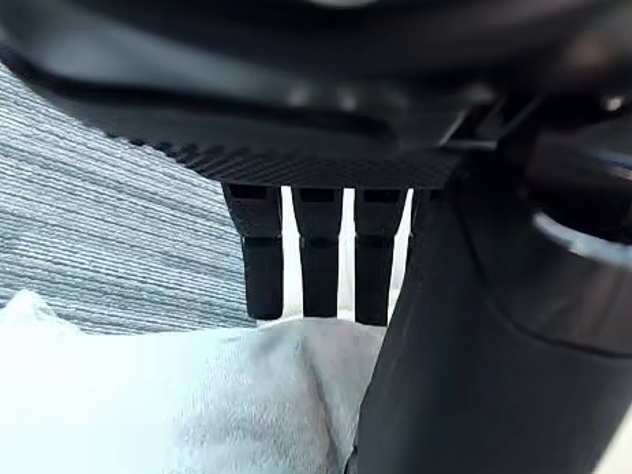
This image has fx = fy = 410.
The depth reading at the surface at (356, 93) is 5.2 centimetres.
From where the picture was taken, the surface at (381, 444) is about 6.4 centimetres away.
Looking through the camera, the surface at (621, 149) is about 4.9 centimetres away.
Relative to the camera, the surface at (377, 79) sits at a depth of 5.0 centimetres.
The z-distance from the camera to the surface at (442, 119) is 5.4 centimetres.
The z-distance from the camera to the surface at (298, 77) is 5.1 centimetres.
